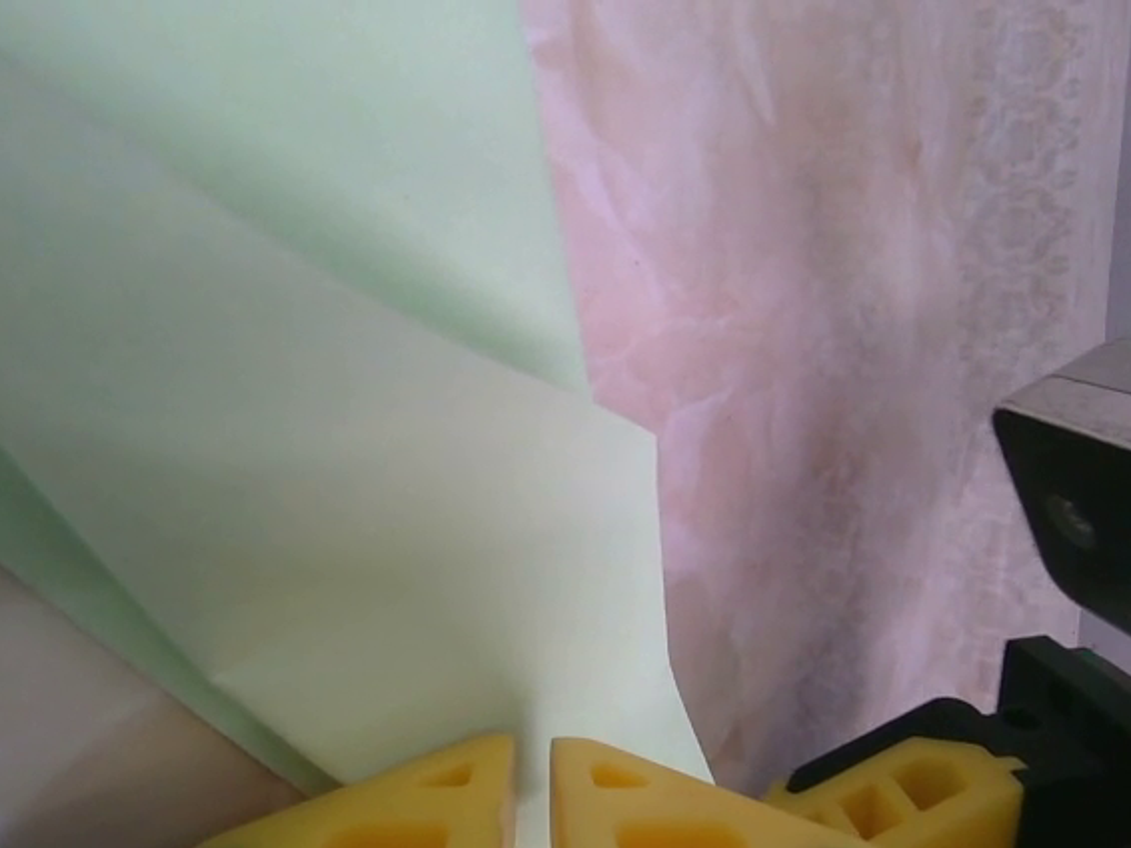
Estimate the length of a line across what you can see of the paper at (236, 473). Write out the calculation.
Physical size ~ 3.4 cm
Endpoints: (134, 596), (377, 306)
Size in the image = sqrt((377 - 134)**2 + (596 - 306)**2) = 378 px
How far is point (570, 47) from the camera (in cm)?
9.9
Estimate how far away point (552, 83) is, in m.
0.10
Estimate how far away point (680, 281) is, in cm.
12.2
